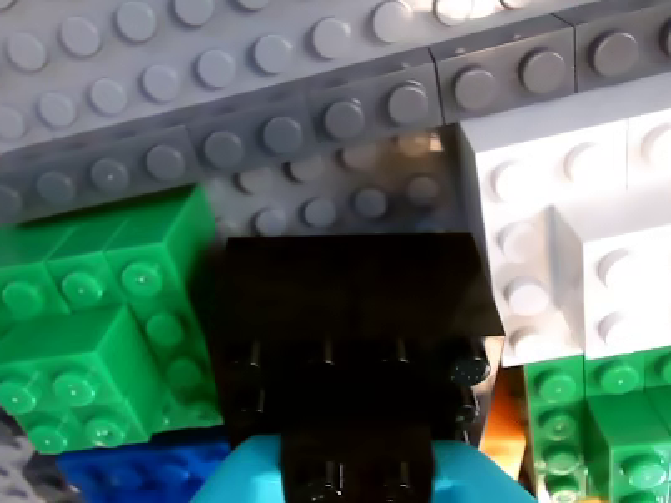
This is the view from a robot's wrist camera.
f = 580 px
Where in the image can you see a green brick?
x=90, y=328
